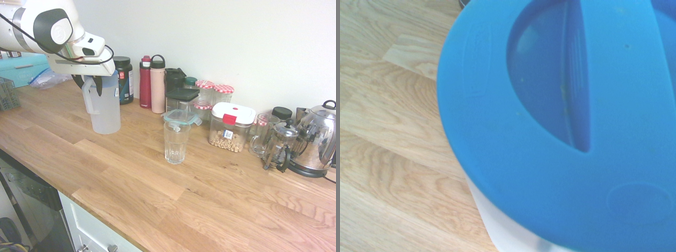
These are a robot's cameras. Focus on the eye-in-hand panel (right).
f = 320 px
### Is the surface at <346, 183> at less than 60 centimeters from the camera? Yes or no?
yes

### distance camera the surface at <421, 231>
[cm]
31.2 centimeters

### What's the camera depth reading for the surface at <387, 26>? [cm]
42.1 centimeters

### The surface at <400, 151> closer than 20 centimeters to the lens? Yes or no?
no

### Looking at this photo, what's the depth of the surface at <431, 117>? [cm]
36.6 centimeters

